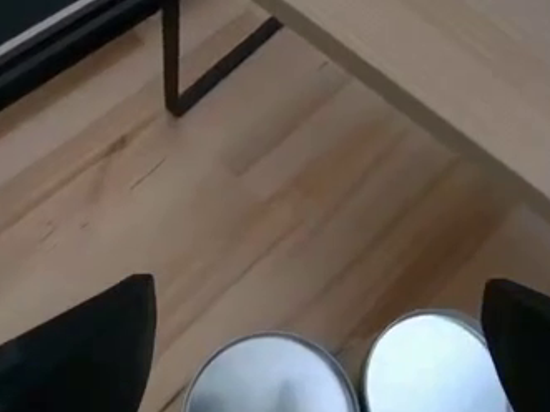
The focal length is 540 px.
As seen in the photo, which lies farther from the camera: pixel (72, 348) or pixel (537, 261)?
pixel (537, 261)

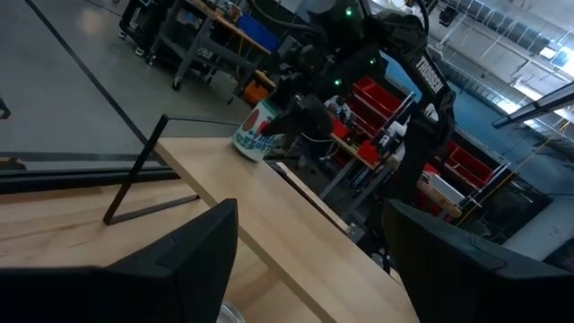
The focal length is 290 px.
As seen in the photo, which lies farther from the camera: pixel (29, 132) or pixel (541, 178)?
pixel (541, 178)

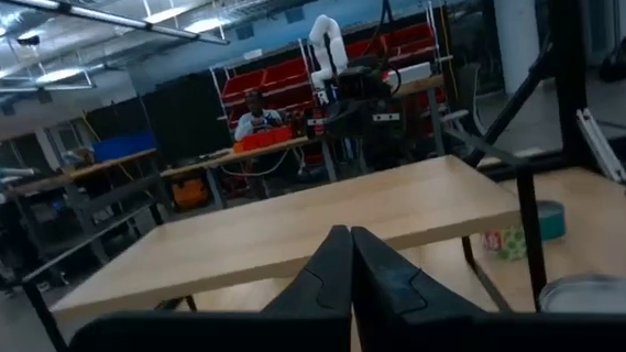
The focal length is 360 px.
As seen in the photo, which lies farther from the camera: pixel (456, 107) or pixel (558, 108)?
pixel (456, 107)

